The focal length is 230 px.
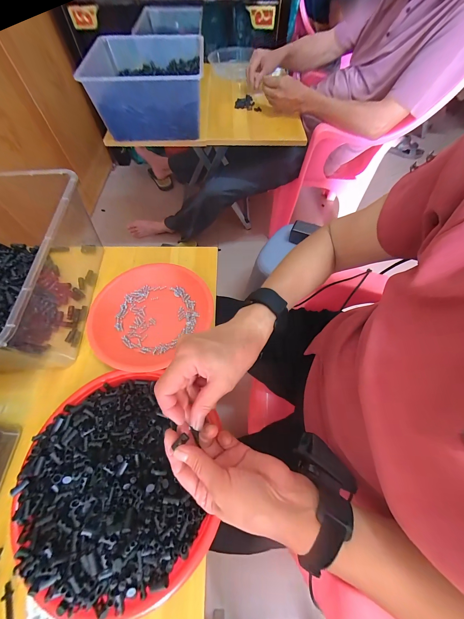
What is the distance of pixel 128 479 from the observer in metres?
0.259

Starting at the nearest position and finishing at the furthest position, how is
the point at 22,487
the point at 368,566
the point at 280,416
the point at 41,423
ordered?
the point at 368,566 → the point at 22,487 → the point at 41,423 → the point at 280,416

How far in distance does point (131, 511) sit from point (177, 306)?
10.73 inches

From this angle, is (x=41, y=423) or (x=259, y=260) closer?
(x=41, y=423)

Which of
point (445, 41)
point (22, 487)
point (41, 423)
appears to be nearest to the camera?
point (22, 487)

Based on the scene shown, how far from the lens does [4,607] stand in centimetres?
23.7

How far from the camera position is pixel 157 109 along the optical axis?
0.580 metres

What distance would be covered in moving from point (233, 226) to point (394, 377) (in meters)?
1.044

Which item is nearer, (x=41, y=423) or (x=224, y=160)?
(x=41, y=423)

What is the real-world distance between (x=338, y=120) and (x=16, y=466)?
3.446ft

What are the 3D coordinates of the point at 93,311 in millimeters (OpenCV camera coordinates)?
(-230, 4, 380)

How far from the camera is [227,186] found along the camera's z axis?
788mm

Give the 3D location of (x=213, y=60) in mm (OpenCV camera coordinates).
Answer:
(-75, -1000, 919)

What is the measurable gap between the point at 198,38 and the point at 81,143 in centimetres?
81.0

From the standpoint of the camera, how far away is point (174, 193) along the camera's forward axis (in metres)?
1.376

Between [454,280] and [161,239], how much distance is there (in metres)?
1.189

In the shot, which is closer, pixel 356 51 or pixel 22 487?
pixel 22 487

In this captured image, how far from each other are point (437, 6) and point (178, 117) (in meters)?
0.728

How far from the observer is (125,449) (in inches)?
10.80

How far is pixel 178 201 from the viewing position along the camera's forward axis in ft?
4.712

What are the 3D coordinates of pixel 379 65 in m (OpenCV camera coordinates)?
(0.449, -0.740, 0.696)

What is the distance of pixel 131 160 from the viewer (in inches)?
58.01

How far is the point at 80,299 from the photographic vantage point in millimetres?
413
